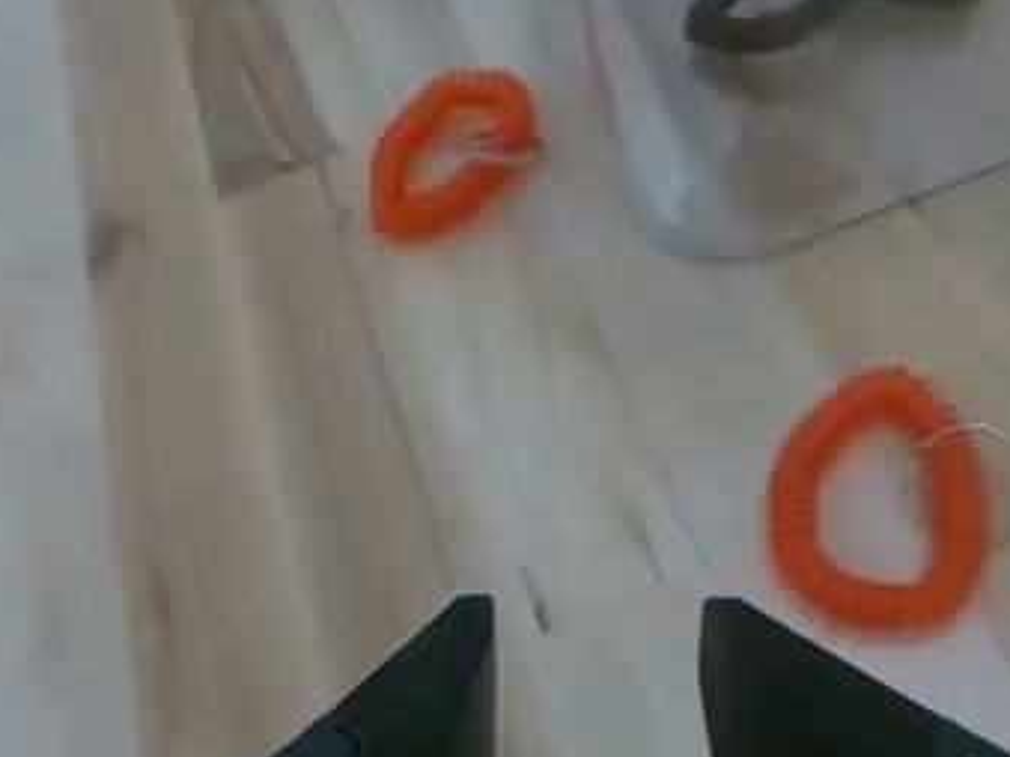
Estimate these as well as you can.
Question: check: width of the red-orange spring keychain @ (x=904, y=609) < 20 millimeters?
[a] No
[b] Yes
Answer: [a] No

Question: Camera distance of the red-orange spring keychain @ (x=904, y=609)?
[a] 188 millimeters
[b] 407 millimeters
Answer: [a] 188 millimeters

